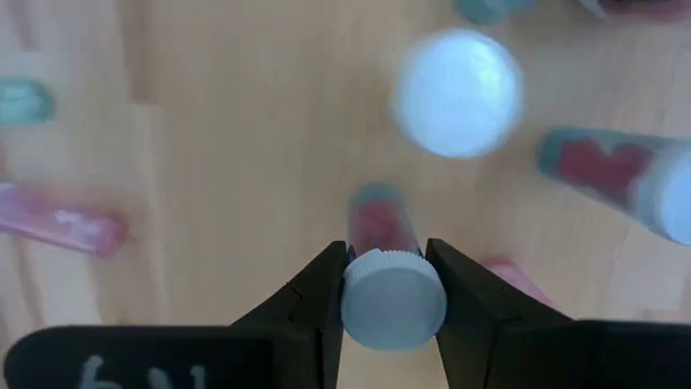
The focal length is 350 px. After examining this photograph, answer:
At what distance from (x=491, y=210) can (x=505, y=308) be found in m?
0.139

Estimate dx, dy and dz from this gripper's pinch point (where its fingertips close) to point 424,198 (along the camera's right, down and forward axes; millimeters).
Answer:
(31, -18, 84)

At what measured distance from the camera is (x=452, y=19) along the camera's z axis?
16.9 centimetres

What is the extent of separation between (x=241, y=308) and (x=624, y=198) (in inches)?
7.77

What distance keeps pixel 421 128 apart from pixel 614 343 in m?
0.053

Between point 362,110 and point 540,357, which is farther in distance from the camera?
point 362,110

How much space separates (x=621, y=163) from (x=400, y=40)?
11.1cm

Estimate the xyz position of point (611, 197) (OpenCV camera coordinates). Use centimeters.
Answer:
(8.2, 0.0, 10.8)

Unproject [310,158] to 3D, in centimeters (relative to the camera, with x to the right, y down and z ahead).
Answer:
(-2.1, -2.0, 18.9)

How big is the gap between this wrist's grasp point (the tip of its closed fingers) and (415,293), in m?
0.027

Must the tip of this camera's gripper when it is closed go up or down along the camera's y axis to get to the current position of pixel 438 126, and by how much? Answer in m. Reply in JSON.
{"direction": "up", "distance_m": 0.034}

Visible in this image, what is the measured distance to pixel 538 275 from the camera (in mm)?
203

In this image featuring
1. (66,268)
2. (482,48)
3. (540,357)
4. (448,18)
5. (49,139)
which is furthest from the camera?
(66,268)

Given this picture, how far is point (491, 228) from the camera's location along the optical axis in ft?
0.645

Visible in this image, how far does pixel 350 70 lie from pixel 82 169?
0.157 meters

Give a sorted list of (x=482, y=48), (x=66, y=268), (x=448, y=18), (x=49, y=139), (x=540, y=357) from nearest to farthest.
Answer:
1. (x=540, y=357)
2. (x=482, y=48)
3. (x=448, y=18)
4. (x=49, y=139)
5. (x=66, y=268)

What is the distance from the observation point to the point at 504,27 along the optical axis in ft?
0.554

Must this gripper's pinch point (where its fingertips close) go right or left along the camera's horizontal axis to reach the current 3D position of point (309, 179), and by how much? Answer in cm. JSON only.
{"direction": "left", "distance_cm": 3.2}

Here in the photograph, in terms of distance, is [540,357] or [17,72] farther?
[17,72]

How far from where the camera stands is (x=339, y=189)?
193mm

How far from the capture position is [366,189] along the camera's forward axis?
192 mm

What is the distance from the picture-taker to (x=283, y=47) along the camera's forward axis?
174 mm

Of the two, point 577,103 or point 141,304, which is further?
point 141,304

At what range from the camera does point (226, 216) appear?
0.650 feet

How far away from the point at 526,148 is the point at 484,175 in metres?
0.025

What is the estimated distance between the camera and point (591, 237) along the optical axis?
0.642 feet

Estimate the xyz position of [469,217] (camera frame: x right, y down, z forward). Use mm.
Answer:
(67, 12, 195)
